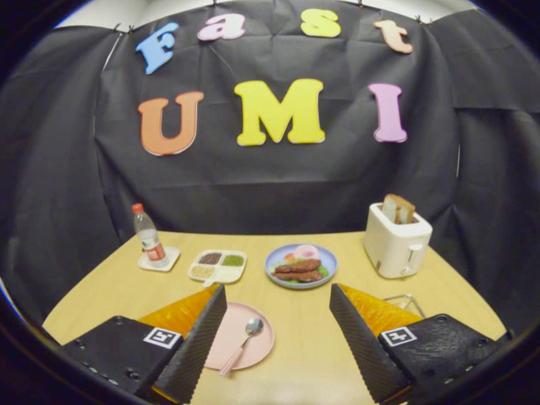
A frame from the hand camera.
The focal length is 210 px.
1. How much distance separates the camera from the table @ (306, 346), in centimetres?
29.6
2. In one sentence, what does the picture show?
It shows my gripper in front of a wooden table laid with food, dishes, a bottle and a toaster, with colourful letters on a black backdrop behind.
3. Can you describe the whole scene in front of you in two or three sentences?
I see a light wooden table set with a bottle, a white divided tray of what look like seasonings, a blue plate of food, a pink plate with a spoon, and a white toaster holding bread. Behind it hangs a black cloth with colourful letters reading 'Fast UMI'. My two gripper fingers reach in from the bottom of the view.
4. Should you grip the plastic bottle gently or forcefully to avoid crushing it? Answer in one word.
Gently
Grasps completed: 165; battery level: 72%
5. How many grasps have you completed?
165 grasps
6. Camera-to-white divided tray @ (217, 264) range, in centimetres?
56.7
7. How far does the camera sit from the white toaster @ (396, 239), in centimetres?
41.2
